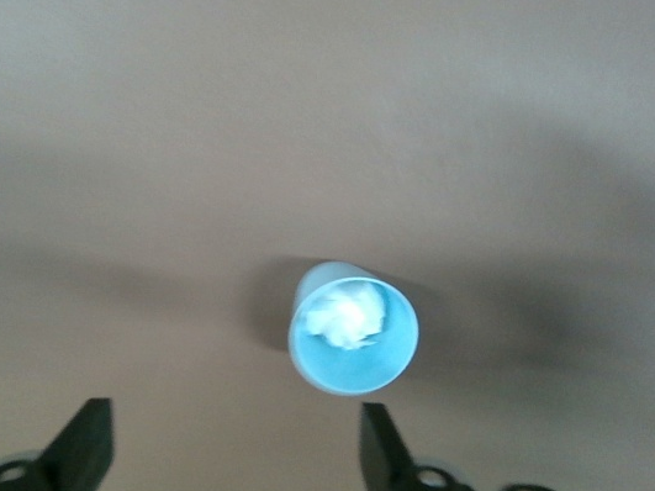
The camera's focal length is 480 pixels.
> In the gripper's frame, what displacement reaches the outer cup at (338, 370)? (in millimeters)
56 millimetres right; 26 millimetres down; 140 millimetres forward
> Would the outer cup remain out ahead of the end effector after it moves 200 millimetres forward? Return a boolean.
false
